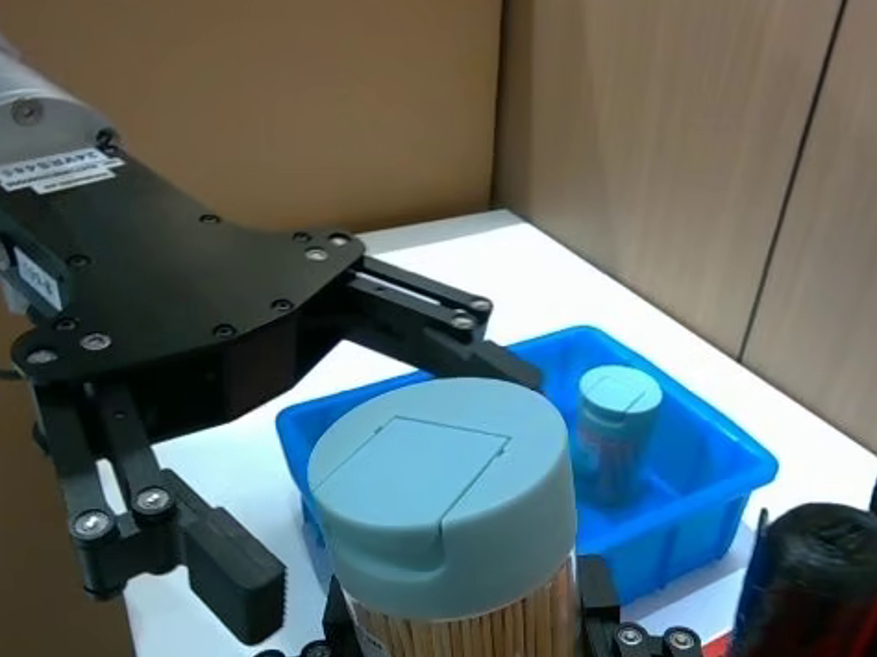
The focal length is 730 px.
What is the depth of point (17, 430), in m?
0.735
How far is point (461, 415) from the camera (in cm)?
13.3
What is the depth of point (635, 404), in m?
0.424
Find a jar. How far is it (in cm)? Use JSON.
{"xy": [443, 480], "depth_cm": 11.7}
